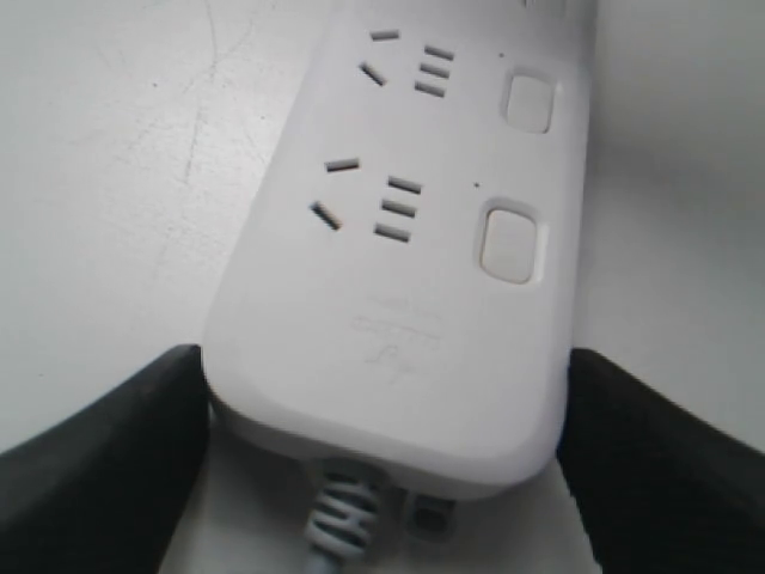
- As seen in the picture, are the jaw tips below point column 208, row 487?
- No.
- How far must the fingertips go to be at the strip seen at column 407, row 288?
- Looks like 3.1cm.
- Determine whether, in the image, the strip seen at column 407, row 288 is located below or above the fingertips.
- In the image, the strip seen at column 407, row 288 is above the fingertips.
